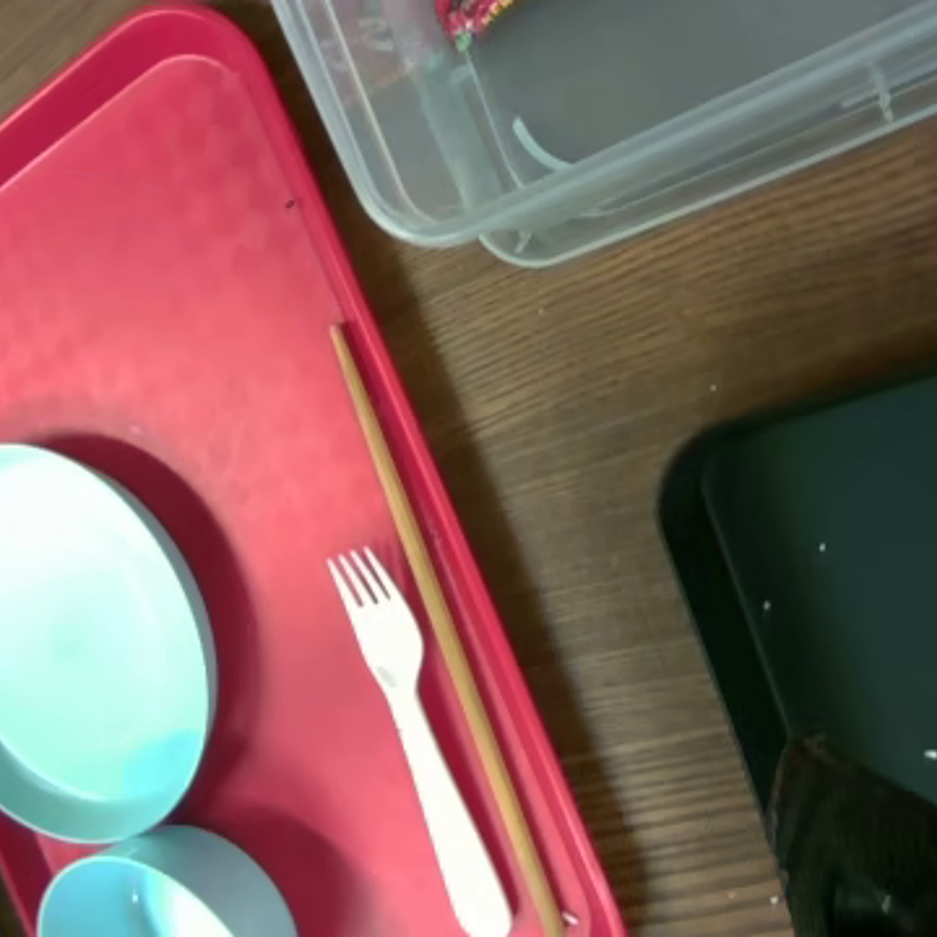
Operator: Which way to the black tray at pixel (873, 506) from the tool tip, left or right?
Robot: right
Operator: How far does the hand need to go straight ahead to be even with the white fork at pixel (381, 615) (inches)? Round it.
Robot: 8
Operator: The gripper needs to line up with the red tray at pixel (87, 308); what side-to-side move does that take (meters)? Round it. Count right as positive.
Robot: -0.12
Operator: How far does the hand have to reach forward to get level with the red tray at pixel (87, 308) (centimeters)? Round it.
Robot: 28
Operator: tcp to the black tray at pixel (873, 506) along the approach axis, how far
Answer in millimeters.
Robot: 148
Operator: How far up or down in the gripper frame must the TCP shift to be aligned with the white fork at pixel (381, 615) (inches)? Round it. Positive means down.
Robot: 4
